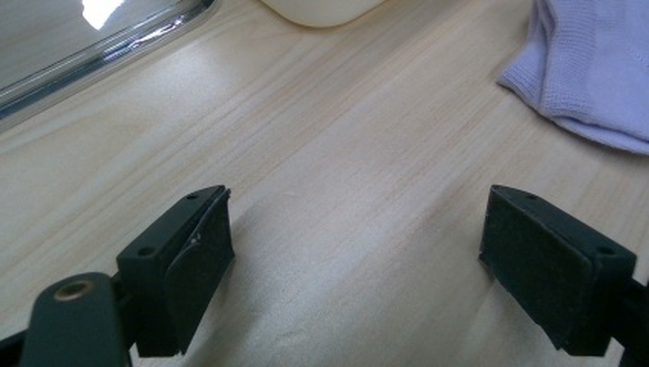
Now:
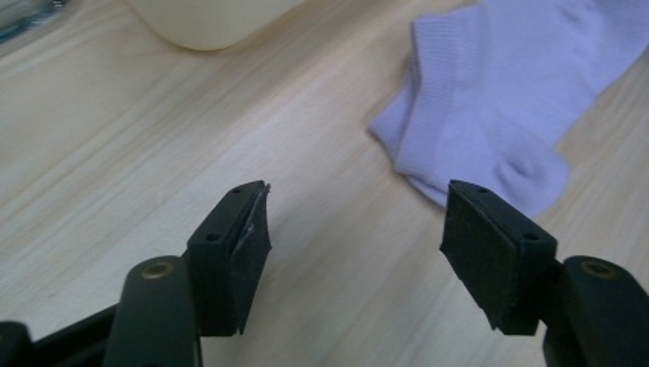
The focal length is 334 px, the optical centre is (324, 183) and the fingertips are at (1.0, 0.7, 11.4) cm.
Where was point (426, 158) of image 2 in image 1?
[578, 98]
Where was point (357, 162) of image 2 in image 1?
[490, 115]
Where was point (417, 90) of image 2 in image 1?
[550, 34]
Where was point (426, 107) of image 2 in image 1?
[567, 48]
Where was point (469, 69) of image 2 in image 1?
[610, 6]
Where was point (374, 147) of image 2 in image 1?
[508, 98]
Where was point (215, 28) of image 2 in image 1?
[331, 3]
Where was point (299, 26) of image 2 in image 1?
[409, 5]
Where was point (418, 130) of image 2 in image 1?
[564, 71]
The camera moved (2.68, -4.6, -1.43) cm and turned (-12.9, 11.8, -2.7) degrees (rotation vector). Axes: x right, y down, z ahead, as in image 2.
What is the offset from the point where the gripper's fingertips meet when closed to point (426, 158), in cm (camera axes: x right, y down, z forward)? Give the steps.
Same point in image 1: (578, 98)
Lens distortion: small
Without the rotation = (578, 98) rotated by (12.9, -11.8, 2.7) degrees = (502, 39)
Disparity in y = 39 - 158 = -119 px
Pixels from centre = 39 - 183 = -144 px
Depth = (focal length * move down - pixels from centre * move ahead) / disparity = (334 * (-4.6) - (-144) * (-1.43)) / (-119) = (-1536.4 - 205.92) / (-119) = -1742.32 / (-119) = 14.6 cm
Right of the camera = (x - centre x) * depth / focal length = (426 - 324) * 14.6 / 334 = 4.5 cm
Down from the camera = (y - centre y) * depth / focal length = (158 - 183) * 14.6 / 334 = -1.1 cm
Offset = (right, down, depth) - fingertips = (4.5, -1.1, 14.6) - (1.0, 0.7, 11.4) = (3.5, -1.8, 3.2) cm
Would the fingertips close on that exact spot? no
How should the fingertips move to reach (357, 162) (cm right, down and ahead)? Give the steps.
Same point in image 1: (490, 115)
Lens distortion: small
Without the rotation = (490, 115) rotated by (12.9, -11.8, 2.7) degrees = (424, 47)
Disparity in y = 47 - 162 = -115 px
Pixels from centre = 47 - 183 = -136 px
Depth = (focal length * move down - pixels from centre * move ahead) / disparity = (334 * (-4.6) - (-136) * (-1.43)) / (-115) = (-1536.4 - 194.48) / (-115) = -1730.88 / (-115) = 15.1 cm
Right of the camera = (x - centre x) * depth / focal length = (357 - 324) * 15.1 / 334 = 1.5 cm
Down from the camera = (y - centre y) * depth / focal length = (162 - 183) * 15.1 / 334 = -0.9 cm
Offset = (right, down, depth) - fingertips = (1.5, -0.9, 15.1) - (1.0, 0.7, 11.4) = (0.5, -1.6, 3.7) cm
Would the fingertips close on that exact spot? no
